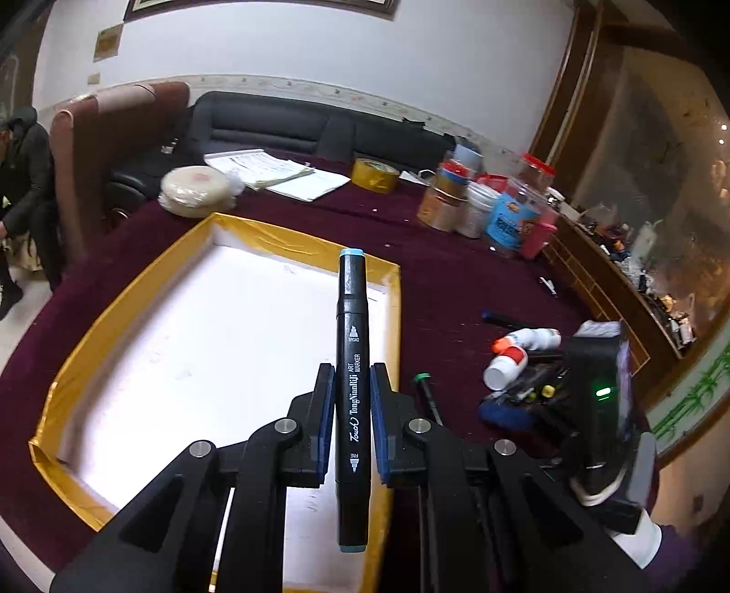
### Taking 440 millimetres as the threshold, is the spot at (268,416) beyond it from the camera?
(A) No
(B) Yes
A

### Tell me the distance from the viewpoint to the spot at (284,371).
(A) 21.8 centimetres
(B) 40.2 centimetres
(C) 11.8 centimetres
A

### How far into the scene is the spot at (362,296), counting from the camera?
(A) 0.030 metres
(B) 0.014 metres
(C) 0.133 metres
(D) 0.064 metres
C

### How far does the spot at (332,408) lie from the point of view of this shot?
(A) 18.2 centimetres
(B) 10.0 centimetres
B

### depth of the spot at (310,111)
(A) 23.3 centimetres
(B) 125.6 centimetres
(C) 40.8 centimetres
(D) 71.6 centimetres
B

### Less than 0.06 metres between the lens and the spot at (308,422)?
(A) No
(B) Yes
A

